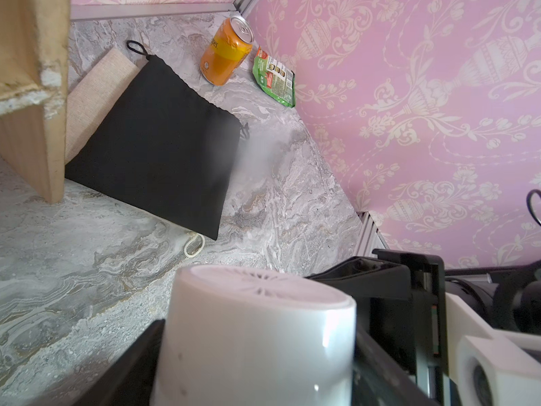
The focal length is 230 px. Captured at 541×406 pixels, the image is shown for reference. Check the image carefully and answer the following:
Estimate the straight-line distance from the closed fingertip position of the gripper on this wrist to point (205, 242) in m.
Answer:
0.30

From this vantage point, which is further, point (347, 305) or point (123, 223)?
point (123, 223)

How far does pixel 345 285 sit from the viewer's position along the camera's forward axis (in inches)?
6.89

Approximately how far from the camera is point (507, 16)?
1.537 ft

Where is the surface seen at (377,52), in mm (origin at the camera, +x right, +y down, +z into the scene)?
(264, -351, 583)

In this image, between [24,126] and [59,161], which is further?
[59,161]

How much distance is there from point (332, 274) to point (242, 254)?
0.800 feet

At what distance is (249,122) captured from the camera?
0.53m

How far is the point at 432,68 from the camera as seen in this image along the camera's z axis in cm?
55.5

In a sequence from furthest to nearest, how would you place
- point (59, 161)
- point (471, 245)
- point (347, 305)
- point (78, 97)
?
point (471, 245)
point (78, 97)
point (59, 161)
point (347, 305)

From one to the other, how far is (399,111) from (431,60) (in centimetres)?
11.6

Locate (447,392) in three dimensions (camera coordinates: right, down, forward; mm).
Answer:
(119, 120, 166)

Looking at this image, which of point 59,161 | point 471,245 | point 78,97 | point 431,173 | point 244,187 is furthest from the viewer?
point 471,245

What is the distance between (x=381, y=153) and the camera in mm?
707

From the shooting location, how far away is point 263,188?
504 mm

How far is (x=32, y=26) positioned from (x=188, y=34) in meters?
0.48

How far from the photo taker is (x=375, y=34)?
1.864ft

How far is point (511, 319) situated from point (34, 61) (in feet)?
1.06

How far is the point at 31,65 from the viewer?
0.309 feet

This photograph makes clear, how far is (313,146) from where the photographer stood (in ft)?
2.29

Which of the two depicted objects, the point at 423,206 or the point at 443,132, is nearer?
the point at 443,132

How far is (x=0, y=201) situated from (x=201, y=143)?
26.1cm

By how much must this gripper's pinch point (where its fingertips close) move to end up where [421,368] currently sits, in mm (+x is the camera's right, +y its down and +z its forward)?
(109, 56, 69)

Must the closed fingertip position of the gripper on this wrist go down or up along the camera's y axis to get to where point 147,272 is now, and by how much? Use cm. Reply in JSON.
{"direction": "down", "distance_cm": 4.1}

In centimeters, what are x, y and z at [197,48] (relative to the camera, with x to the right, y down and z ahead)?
(-15.8, -30.9, 47.1)

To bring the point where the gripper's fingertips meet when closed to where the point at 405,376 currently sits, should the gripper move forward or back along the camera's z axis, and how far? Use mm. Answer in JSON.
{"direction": "back", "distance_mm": 27}

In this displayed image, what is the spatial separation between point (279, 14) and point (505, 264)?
36.40 inches
